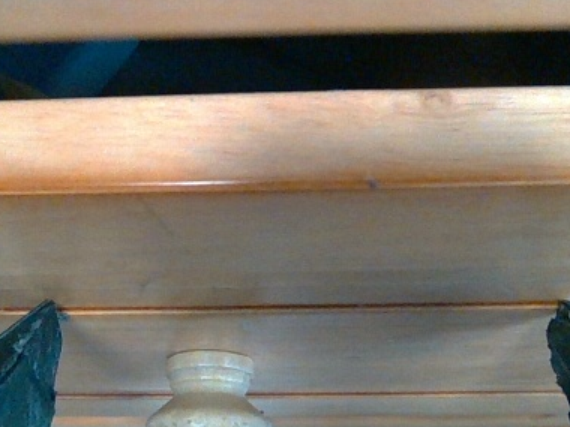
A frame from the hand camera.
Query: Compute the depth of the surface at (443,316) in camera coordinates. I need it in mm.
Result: 102 millimeters
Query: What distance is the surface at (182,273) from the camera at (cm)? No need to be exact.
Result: 9 centimeters
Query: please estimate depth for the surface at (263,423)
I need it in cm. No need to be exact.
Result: 11 centimeters
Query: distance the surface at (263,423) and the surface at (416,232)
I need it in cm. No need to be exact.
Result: 5 centimeters
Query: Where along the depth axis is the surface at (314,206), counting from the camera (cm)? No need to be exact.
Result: 7 centimeters
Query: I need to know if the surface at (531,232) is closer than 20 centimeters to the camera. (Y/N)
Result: Y
